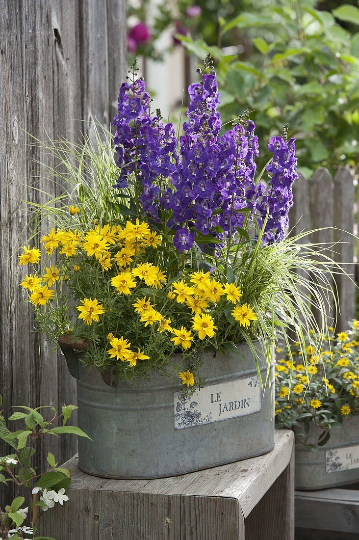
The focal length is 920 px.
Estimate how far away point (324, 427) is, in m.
2.089
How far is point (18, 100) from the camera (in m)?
1.905
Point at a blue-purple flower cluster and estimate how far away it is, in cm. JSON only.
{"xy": [201, 167], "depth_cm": 172.6}
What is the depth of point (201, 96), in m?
1.830
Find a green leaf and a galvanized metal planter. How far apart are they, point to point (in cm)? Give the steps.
Green leaf: at (68, 430), depth ≈ 164.2 cm
Galvanized metal planter: at (172, 419), depth ≈ 173.0 cm
Offset across the image ≈ 18.5 cm
Depth offset = 173.0 - 164.2 = 8.8 cm
Straight-line distance = sqrt(offset across the image^2 + depth offset^2) = sqrt(18.5^2 + 8.8^2) = 20.5 cm
